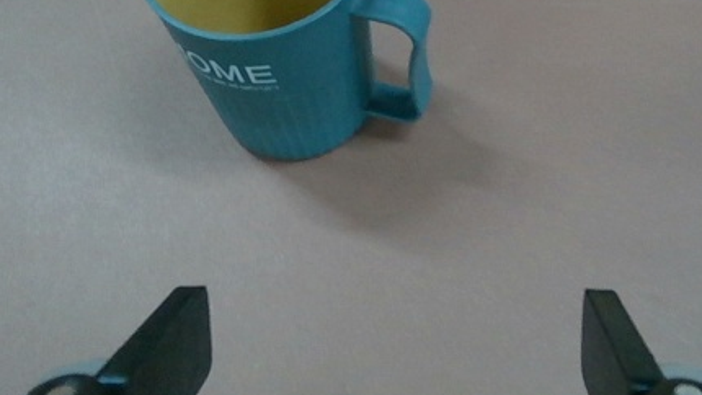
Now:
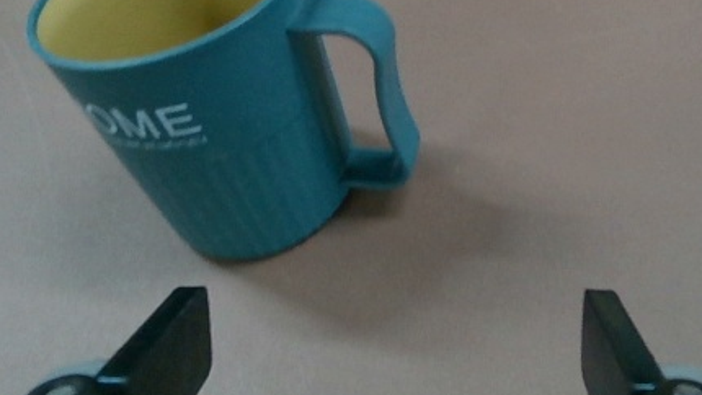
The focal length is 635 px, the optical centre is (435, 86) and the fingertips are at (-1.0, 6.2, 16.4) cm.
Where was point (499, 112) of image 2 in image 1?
[496, 64]
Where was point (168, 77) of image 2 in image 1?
[261, 49]
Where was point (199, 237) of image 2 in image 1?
[253, 142]
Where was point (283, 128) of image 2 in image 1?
[333, 80]
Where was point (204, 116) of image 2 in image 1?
[280, 74]
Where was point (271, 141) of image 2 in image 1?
[323, 89]
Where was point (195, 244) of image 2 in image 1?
[246, 143]
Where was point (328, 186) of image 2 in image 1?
[355, 115]
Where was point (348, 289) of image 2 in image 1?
[362, 195]
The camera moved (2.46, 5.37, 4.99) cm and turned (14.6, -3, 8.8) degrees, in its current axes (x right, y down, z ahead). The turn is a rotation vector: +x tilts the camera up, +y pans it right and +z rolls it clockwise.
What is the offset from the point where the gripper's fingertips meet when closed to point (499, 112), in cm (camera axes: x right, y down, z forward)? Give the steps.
In image 1: (496, 64)
Lens distortion: small
Corrected for the turn = (496, 64) rotated by (-14.6, 3, -8.8) degrees = (540, 216)
Shift in y = 216 - 112 = 104 px
Pixels from centre = 216 - 86 = 130 px
Depth = (focal length * move down - pixels from centre * move ahead) / shift = (635 * 5.37 - 130 * 4.99) / 104 = (3409.95 - 648.7) / 104 = 2761.25 / 104 = 26.6 cm
Right of the camera = (x - centre x) * depth / focal length = (499 - 435) * 26.6 / 635 = 2.7 cm
Down from the camera = (y - centre y) * depth / focal length = (112 - 86) * 26.6 / 635 = 1.1 cm
Offset = (right, down, depth) - fingertips = (2.7, 1.1, 26.6) - (-1.0, 6.2, 16.4) = (3.7, -5.1, 10.2) cm
Between the fingers? no
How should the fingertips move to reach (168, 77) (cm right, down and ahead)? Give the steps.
In image 1: (261, 49)
Lens distortion: small
Corrected for the turn = (261, 49) rotated by (-14.6, 3, -8.8) degrees = (302, 236)
Shift in y = 236 - 77 = 159 px
Pixels from centre = 236 - 86 = 150 px
Depth = (focal length * move down - pixels from centre * move ahead) / shift = (635 * 5.37 - 150 * 4.99) / 159 = (3409.95 - 748.5) / 159 = 2661.45 / 159 = 16.7 cm
Right of the camera = (x - centre x) * depth / focal length = (168 - 435) * 16.7 / 635 = -7.0 cm
Down from the camera = (y - centre y) * depth / focal length = (77 - 86) * 16.7 / 635 = -0.2 cm
Offset = (right, down, depth) - fingertips = (-7.0, -0.2, 16.7) - (-1.0, 6.2, 16.4) = (-6.0, -6.4, 0.3) cm
Between the fingers? no
